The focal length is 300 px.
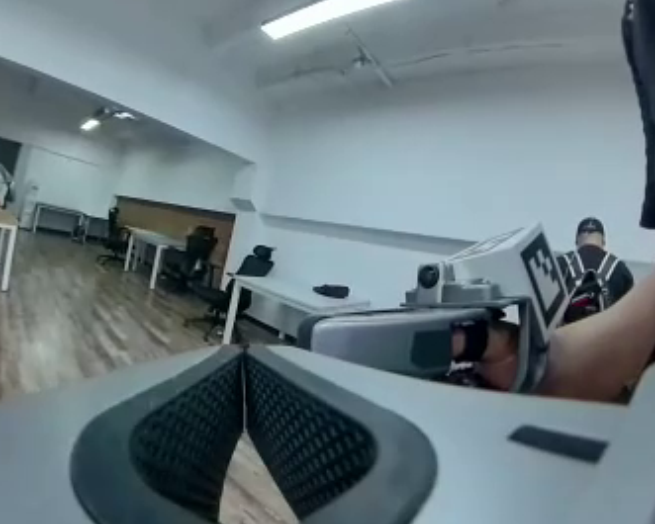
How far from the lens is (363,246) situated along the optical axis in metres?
3.206

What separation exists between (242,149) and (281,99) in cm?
98.9

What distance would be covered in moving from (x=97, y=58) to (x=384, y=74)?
111.42 inches

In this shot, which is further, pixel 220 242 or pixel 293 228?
pixel 220 242

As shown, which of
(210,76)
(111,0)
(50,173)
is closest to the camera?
(111,0)

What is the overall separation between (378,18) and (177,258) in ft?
14.493

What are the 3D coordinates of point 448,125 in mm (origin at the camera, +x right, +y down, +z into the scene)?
(1215, -1245, 2709)

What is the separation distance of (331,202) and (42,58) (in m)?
3.174

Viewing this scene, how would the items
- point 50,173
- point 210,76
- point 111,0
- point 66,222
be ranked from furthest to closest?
1. point 66,222
2. point 50,173
3. point 210,76
4. point 111,0

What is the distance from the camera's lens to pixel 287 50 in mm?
2772

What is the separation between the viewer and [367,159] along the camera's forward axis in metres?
3.108

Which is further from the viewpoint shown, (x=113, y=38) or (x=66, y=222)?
(x=66, y=222)

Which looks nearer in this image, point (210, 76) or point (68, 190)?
point (210, 76)

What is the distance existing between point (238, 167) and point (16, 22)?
3.151 meters

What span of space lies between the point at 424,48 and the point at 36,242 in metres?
6.974

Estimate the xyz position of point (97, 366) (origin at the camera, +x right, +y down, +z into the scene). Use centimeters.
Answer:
(-155.3, 83.7, 170.2)

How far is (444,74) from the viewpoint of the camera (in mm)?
2703

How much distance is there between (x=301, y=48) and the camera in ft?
8.945

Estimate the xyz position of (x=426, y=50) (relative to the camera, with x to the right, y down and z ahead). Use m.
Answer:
(1.052, -1.914, 2.432)

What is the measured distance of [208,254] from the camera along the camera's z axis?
4198mm

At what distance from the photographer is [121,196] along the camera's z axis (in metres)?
4.961

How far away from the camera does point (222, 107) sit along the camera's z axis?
9.961 ft

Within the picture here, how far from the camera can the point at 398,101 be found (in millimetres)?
2934
